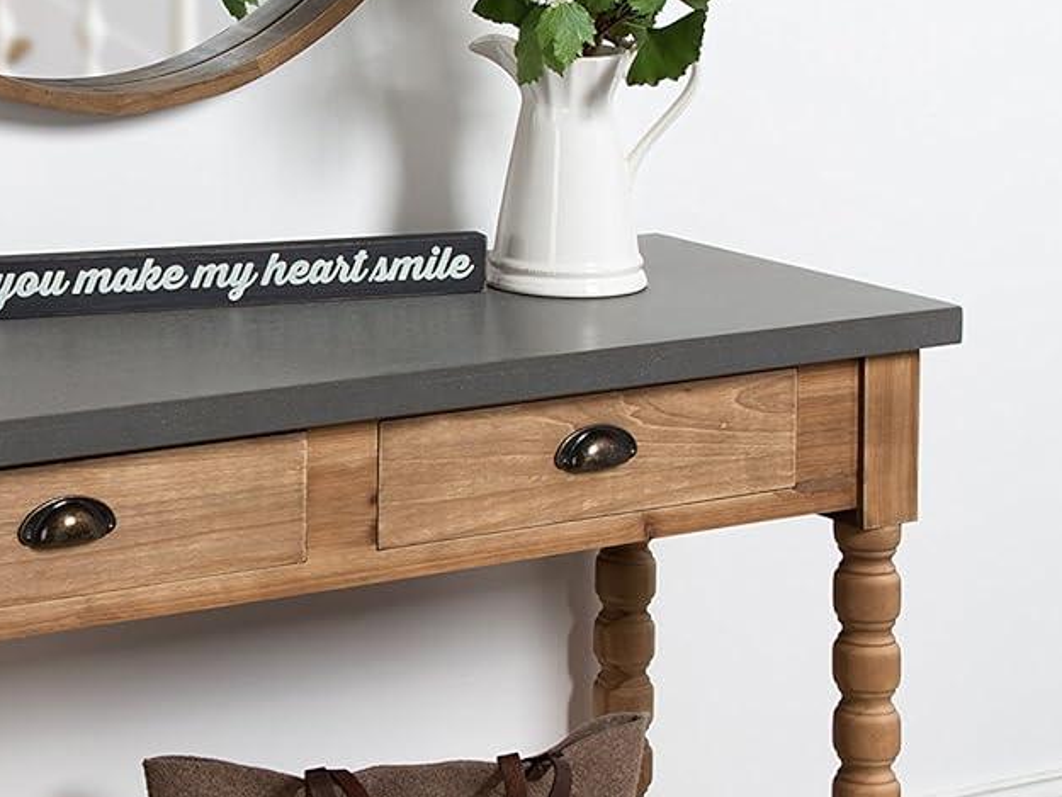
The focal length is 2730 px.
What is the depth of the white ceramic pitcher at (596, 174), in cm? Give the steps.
Endpoints: (613, 54), (566, 300)
Real size ≈ 22.5 cm
Size in pixels = √((613 - 566)² + (300 - 54)²) = 250 px
Depth = focal length × real size / size in pixels = 2730 × 22.5 / 250 = 245.7 cm
